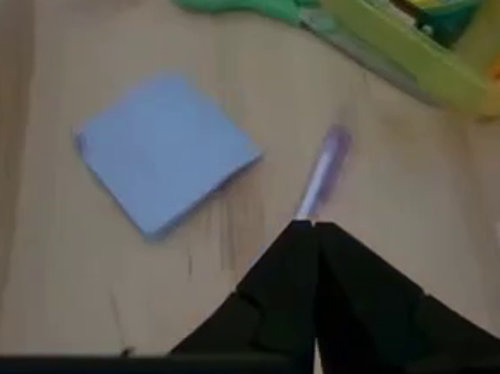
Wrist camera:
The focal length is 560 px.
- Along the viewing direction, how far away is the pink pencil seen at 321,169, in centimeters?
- about 30.1 centimeters
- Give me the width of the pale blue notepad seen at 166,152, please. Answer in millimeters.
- about 77 millimeters
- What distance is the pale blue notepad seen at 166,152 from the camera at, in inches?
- about 11.7 inches
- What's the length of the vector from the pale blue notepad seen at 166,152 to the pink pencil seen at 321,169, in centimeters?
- about 8.4 centimeters
